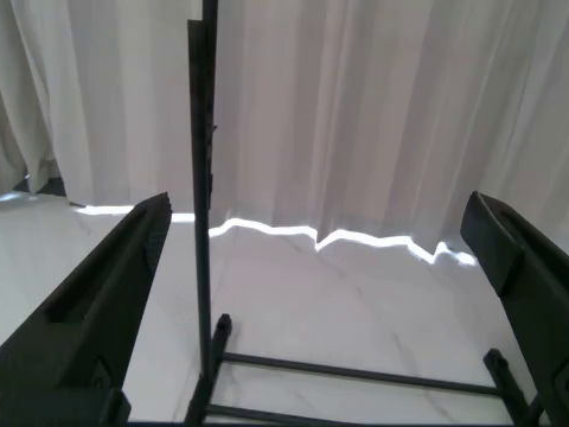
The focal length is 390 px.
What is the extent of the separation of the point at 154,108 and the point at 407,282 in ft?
3.315

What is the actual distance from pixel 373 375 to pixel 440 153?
76.3cm

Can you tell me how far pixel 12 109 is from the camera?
1316mm

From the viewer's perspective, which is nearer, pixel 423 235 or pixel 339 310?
pixel 339 310

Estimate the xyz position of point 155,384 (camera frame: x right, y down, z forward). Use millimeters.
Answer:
(-276, 370, 825)

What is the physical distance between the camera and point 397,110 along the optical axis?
4.063 feet

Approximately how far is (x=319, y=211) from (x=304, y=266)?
8.63 inches

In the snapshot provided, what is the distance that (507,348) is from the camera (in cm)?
102.9

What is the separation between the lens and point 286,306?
1.094 metres

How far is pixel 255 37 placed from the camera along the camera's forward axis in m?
1.168

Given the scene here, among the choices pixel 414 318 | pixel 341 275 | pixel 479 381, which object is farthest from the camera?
pixel 341 275

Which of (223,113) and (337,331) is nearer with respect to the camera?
(337,331)

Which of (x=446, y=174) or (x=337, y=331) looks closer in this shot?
(x=337, y=331)

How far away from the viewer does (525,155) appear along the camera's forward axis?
49.54 inches

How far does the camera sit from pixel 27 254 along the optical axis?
116.7 centimetres

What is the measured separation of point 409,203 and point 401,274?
0.268 meters

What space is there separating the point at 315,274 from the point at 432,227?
0.474 meters

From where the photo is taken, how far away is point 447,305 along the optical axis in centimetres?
117.4

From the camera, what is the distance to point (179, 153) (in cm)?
134.2

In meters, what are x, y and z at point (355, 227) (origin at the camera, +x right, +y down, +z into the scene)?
(0.268, 0.053, 1.449)

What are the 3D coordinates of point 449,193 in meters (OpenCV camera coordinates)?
(0.569, -0.066, 1.312)

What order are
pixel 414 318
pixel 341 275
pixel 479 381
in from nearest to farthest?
pixel 479 381, pixel 414 318, pixel 341 275

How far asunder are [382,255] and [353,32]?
742 millimetres
